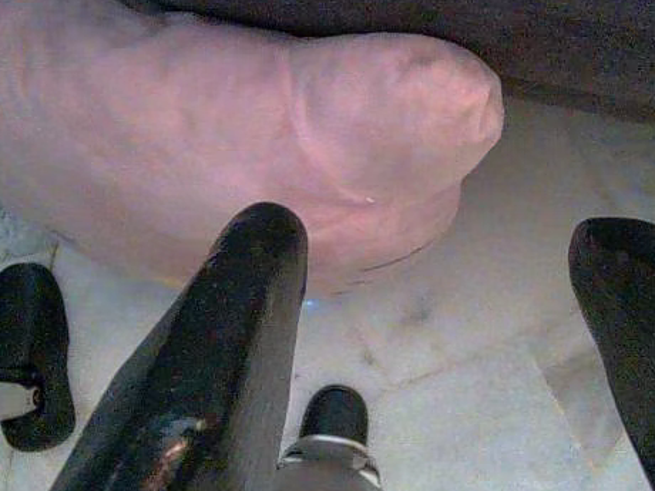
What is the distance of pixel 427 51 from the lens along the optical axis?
0.913 feet

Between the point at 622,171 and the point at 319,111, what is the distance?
1.440 ft

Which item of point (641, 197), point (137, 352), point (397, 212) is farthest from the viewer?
point (641, 197)

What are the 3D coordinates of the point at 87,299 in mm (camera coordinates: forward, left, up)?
(630, 253, -56)

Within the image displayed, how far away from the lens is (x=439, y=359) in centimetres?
60.0

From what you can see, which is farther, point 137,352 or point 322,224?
point 322,224

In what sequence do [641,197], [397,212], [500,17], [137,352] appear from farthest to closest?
[641,197] > [397,212] > [500,17] > [137,352]

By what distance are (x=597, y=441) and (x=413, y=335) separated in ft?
0.710

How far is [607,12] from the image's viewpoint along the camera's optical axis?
21.9 cm

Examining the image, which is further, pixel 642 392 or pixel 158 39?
pixel 158 39

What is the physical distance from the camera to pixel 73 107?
0.328 metres

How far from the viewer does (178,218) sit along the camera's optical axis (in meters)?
0.357

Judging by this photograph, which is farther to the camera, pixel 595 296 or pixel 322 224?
pixel 322 224

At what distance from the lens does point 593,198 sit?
59.9cm

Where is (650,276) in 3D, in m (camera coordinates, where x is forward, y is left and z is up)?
(0.074, -0.042, -0.004)

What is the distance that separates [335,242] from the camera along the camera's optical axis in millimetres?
368

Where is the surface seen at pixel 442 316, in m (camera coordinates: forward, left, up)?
(0.600, -0.119, -0.073)

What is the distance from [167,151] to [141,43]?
0.201 feet

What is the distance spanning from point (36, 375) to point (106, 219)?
11.85 inches

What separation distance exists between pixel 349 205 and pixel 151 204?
12.0 cm

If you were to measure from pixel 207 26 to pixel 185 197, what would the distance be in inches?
3.96

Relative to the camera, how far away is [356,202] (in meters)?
0.344

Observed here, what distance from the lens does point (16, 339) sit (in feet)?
1.970
